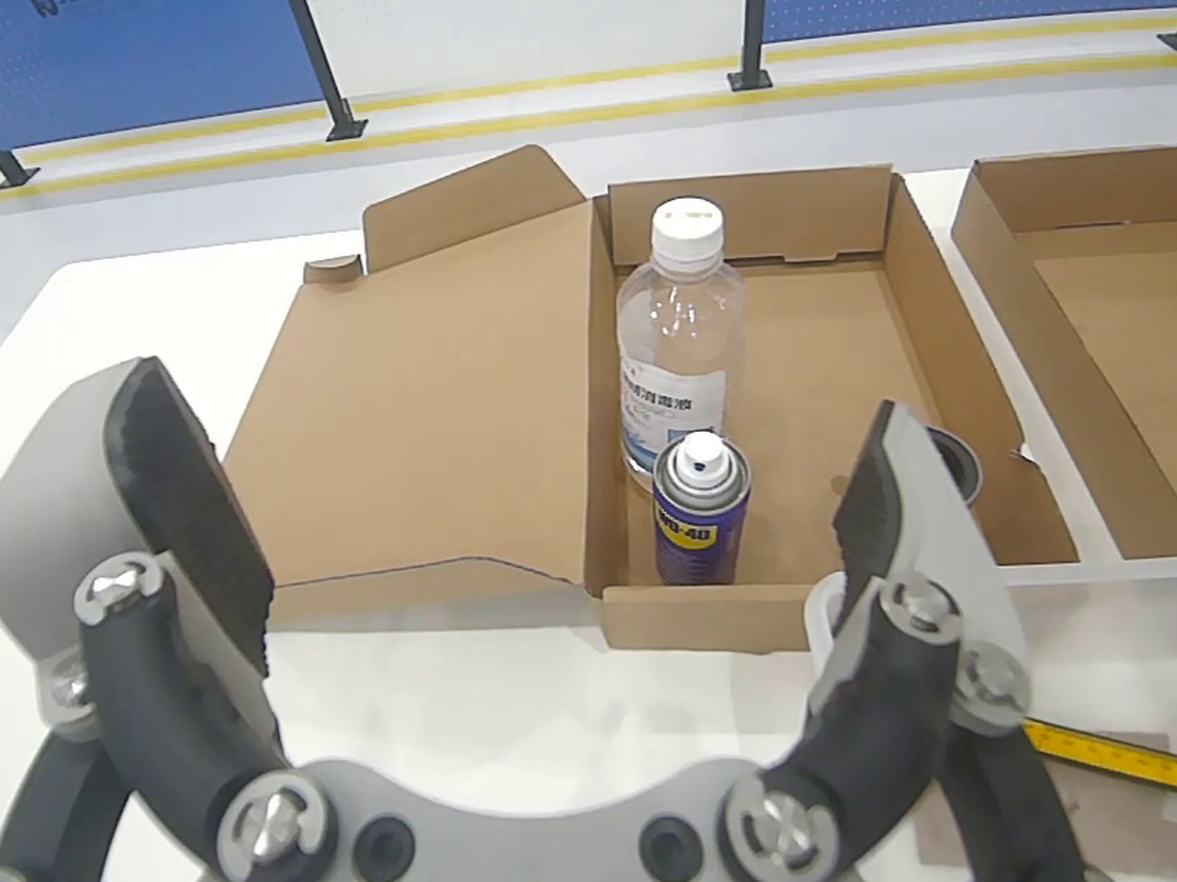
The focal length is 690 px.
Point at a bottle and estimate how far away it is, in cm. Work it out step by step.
Pixel: (680, 356)
Opposite edges: (618, 344), (744, 344)
Span in pixels = 744 - 618 = 126 px
Actual span ≈ 5.8 cm
Distance = focal length × actual span / span in pixels = 690 × 5.8 / 126 = 31.8 cm
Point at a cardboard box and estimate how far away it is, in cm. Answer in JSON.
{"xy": [838, 326], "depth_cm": 47.4}
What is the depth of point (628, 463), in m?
0.407
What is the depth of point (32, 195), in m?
2.610
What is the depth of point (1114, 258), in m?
0.477
